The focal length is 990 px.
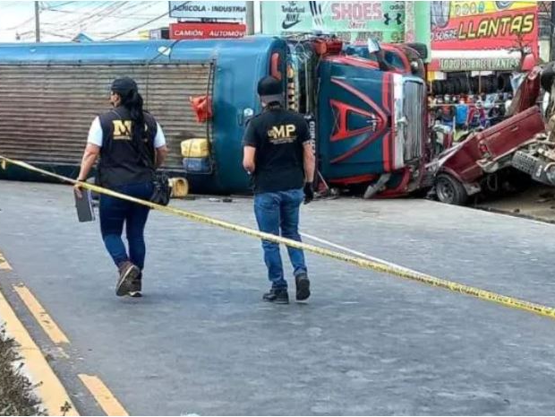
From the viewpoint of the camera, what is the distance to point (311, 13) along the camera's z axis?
38009 mm

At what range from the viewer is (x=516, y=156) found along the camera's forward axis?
14602 millimetres

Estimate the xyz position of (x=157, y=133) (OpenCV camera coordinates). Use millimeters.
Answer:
(-924, -578, 7673)

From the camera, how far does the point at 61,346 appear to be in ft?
20.4

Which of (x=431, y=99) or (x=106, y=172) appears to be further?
(x=431, y=99)

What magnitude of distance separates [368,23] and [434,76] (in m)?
3.73

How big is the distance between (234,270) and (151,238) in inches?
87.4

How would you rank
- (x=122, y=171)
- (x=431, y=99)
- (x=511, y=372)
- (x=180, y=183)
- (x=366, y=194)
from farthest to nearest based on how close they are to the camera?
(x=431, y=99)
(x=366, y=194)
(x=180, y=183)
(x=122, y=171)
(x=511, y=372)

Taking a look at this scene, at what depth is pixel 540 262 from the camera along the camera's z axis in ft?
33.1

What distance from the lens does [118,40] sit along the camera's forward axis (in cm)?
1623

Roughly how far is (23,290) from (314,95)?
8094mm

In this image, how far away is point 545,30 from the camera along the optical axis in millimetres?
47138

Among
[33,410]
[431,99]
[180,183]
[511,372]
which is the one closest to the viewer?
[33,410]

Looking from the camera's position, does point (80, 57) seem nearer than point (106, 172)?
No

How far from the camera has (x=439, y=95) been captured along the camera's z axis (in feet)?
98.9

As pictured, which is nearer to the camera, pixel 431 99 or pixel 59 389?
pixel 59 389

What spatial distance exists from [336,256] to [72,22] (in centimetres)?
4913

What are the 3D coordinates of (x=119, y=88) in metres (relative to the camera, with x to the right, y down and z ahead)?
(-1.17, -0.89, 7.41)

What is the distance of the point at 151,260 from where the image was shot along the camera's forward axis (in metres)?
9.53

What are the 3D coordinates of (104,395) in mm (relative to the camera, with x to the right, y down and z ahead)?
(-901, 974, 5213)

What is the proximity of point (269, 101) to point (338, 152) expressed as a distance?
26.5 feet

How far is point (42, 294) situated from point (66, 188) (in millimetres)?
9033

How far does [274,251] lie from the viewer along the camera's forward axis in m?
7.48
